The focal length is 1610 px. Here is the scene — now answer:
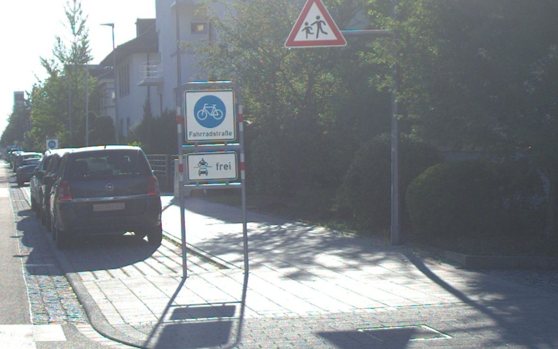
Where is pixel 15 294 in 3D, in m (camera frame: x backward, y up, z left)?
(-18.01, -1.34, 2.96)

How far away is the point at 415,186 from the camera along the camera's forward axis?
24.6m

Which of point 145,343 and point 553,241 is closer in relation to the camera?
point 145,343

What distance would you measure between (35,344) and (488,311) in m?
4.02

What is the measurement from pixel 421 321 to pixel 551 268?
215 inches

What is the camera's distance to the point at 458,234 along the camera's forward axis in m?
21.9

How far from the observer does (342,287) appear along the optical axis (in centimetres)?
1714

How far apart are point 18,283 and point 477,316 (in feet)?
24.7

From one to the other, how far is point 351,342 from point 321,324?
1.45 metres

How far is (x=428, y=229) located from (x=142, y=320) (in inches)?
400

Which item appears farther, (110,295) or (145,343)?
(110,295)

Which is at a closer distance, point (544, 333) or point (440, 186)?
point (544, 333)

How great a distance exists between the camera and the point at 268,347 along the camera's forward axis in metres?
12.3

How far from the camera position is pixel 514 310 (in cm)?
1413

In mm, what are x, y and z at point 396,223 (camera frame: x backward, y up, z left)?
(-25006, -745, -1809)

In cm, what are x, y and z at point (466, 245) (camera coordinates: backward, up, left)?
(-2055, -89, -237)

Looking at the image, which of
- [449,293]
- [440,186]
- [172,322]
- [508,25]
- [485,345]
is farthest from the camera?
[440,186]

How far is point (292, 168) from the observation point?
3892 cm

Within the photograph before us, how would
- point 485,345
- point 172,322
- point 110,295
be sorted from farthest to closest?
point 110,295, point 172,322, point 485,345

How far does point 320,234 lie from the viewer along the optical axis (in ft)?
82.7

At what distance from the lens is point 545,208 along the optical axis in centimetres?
2341

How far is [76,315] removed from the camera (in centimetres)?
1565

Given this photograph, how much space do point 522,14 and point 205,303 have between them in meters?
6.25
